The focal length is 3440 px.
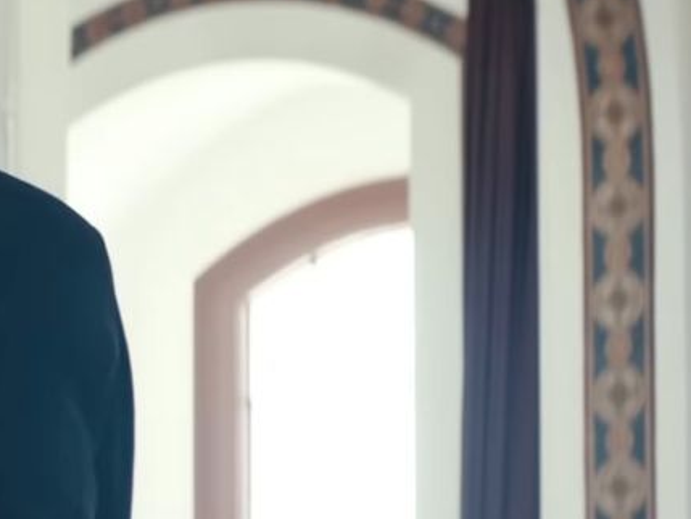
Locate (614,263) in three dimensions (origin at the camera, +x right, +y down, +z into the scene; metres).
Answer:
(0.71, 0.01, 9.18)

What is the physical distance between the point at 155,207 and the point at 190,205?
13cm

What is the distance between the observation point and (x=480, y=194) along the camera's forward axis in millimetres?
9878

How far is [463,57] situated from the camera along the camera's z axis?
393 inches

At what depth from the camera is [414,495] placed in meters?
10.6

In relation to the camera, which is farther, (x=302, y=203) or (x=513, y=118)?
(x=302, y=203)

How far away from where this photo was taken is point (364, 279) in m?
12.0

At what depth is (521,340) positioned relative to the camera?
32.0ft

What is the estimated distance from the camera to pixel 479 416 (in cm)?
984

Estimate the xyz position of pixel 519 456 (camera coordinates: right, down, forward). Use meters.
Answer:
(0.49, 0.56, 9.74)

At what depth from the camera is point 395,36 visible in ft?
33.6

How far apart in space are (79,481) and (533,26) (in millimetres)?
6985

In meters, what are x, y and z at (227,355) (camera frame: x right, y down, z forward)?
(-0.41, 0.34, 12.05)

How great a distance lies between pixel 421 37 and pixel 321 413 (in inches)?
89.9

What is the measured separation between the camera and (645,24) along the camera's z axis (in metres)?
9.12

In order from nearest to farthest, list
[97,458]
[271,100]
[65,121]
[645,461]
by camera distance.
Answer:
[97,458] → [65,121] → [645,461] → [271,100]

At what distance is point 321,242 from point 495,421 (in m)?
2.27

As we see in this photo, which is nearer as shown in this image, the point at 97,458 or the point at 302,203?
the point at 97,458

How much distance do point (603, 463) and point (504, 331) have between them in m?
0.75

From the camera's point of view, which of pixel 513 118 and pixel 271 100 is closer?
pixel 513 118

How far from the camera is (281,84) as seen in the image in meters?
11.6

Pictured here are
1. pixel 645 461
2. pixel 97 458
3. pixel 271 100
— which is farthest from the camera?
pixel 271 100

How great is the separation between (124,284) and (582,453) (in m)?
3.01
